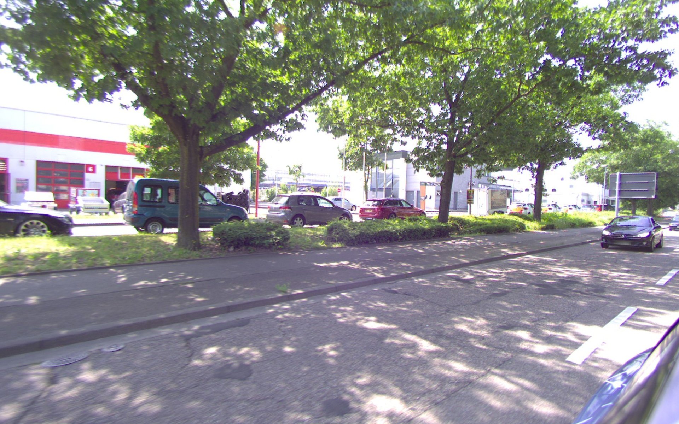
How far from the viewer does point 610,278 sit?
7.74m

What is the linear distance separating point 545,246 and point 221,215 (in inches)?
470

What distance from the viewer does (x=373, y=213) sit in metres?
18.4

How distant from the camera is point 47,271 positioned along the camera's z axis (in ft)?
19.5

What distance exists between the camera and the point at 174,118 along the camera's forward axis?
855cm

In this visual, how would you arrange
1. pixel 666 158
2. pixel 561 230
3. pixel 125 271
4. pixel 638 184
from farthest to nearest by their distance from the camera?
pixel 666 158
pixel 638 184
pixel 561 230
pixel 125 271

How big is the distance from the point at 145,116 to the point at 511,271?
9965 mm

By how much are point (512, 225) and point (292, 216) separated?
1230 centimetres

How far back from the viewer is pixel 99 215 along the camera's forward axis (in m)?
18.2

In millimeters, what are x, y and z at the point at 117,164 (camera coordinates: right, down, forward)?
(-18381, -3508, 29711)

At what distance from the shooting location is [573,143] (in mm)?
22886

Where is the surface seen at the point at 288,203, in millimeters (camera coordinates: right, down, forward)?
(-1866, -176, 14184)

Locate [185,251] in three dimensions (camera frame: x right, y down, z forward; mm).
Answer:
(-3405, 960, 7969)

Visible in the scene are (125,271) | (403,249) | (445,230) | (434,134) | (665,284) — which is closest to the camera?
(125,271)

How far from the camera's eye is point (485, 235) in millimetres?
15543

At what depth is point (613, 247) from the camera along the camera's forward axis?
48.0ft

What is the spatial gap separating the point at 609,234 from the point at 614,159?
123ft

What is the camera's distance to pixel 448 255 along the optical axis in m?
10.1

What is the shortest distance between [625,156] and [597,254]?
41590mm

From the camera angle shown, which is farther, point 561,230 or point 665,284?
point 561,230

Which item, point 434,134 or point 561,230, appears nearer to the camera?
point 434,134

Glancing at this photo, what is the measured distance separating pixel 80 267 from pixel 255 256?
132 inches

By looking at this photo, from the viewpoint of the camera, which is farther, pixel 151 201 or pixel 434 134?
pixel 434 134
